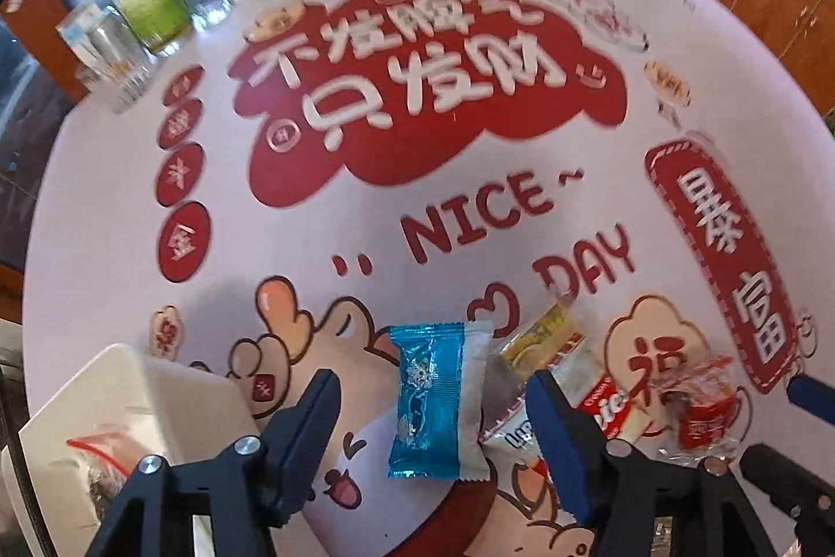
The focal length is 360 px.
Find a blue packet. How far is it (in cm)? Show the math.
Location: (431, 404)
Endpoints: (397, 401), (481, 401)
Span in the image = 481 - 397 = 84 px
Real span: about 3.8 cm
Distance from the camera = focal length * real span / span in the image = 360 * 3.8 / 84 = 16.3 cm
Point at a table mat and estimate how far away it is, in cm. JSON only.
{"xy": [373, 241], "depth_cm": 19.8}
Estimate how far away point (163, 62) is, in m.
0.276
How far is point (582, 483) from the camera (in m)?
0.065
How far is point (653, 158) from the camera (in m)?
0.210
